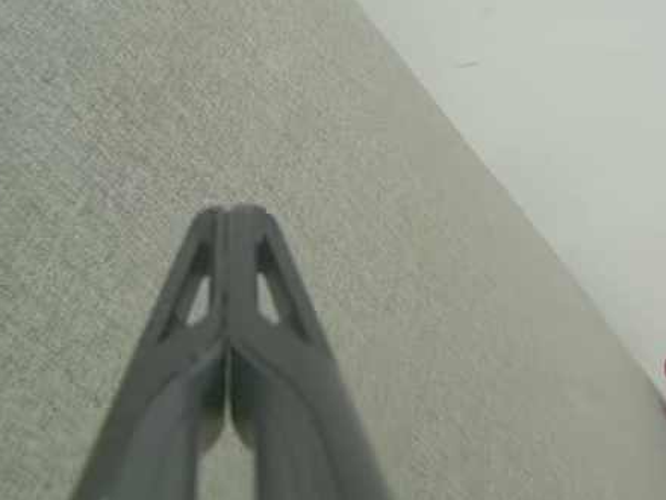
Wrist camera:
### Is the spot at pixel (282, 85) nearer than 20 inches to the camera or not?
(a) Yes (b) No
(a) Yes

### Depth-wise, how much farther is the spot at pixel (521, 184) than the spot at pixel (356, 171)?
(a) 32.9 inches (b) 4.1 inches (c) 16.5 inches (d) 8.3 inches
(c) 16.5 inches

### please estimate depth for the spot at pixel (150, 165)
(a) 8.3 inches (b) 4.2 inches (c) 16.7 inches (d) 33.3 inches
(a) 8.3 inches

